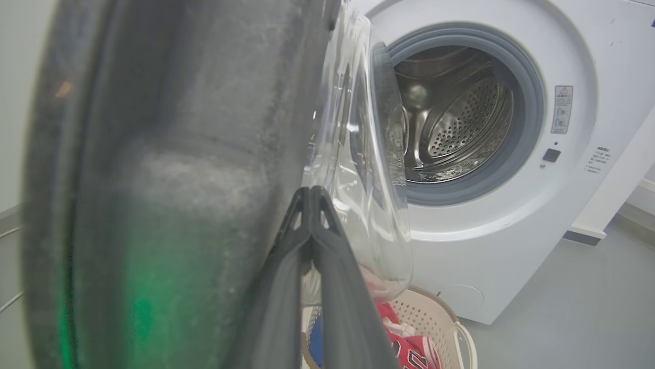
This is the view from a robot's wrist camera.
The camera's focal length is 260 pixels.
the spot at (594, 212) compared to the spot at (597, 101), nearer	The spot at (597, 101).
the spot at (602, 311) depth (from camera)	804 mm.
camera-to-spot at (526, 58) distance	407 mm.
farther from viewpoint the spot at (504, 260) vs the spot at (440, 17)	The spot at (504, 260).
camera range to the spot at (528, 309)	775 mm.
